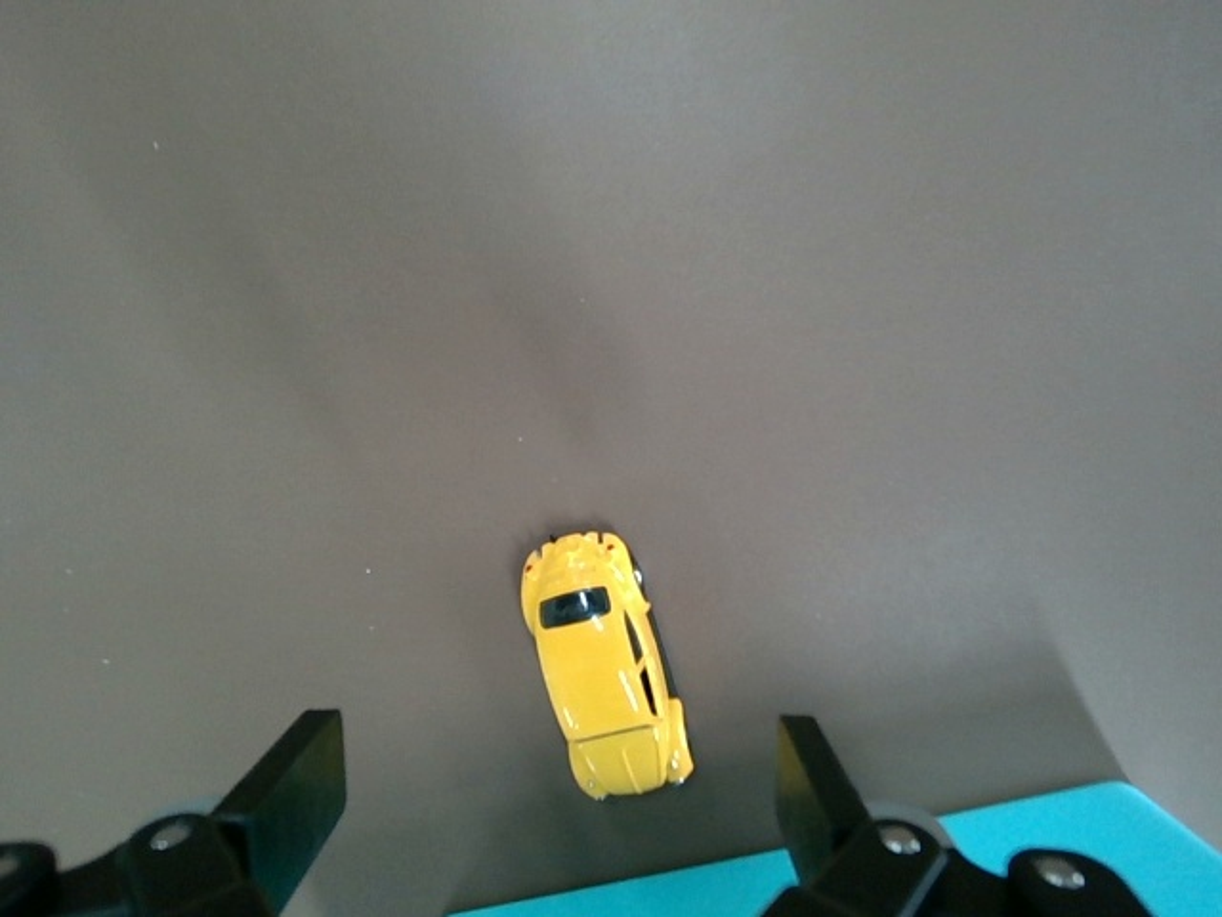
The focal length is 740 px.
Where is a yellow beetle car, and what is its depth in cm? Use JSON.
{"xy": [617, 707], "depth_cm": 26.9}
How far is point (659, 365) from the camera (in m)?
0.278
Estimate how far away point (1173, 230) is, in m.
0.253
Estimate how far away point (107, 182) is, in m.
0.286
